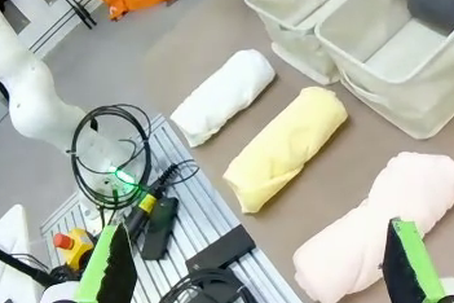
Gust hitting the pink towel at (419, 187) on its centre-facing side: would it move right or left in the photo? right
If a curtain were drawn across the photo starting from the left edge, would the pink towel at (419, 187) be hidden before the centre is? no
